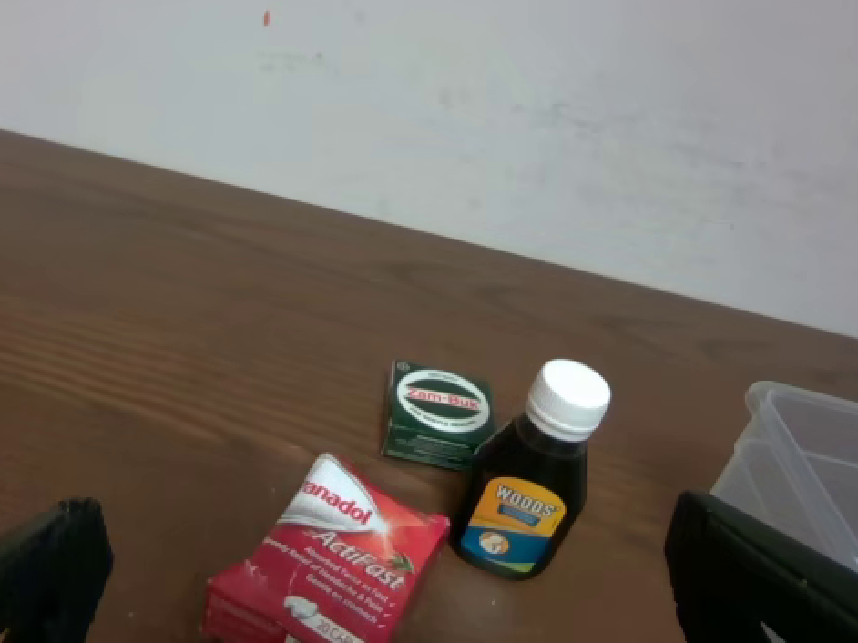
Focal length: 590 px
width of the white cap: 2.9 centimetres
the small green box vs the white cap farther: the small green box
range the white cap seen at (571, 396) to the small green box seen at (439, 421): 11.3 centimetres
